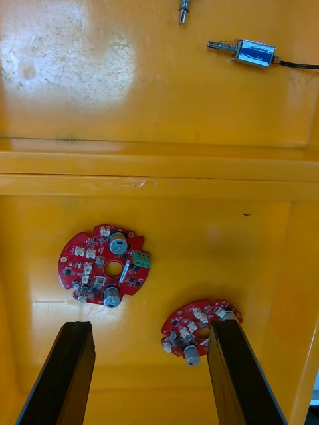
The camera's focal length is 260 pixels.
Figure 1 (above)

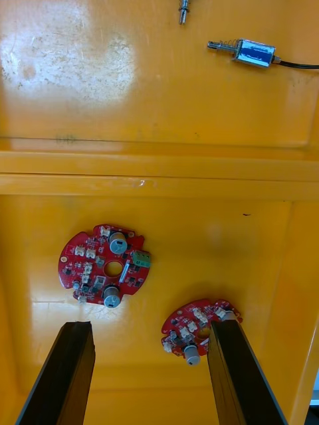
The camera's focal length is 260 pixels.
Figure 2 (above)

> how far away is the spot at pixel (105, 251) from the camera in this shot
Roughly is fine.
258 mm
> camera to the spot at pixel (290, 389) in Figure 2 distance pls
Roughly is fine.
272 mm
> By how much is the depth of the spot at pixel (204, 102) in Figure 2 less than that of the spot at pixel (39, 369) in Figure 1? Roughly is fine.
80 mm
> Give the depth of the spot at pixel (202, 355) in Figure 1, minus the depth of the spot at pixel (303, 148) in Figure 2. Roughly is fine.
59 mm
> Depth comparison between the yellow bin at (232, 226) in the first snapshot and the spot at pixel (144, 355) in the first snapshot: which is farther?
the spot at pixel (144, 355) in the first snapshot
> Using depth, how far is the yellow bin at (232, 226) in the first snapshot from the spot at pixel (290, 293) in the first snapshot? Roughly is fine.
93 mm
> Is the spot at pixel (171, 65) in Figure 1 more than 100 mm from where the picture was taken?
yes
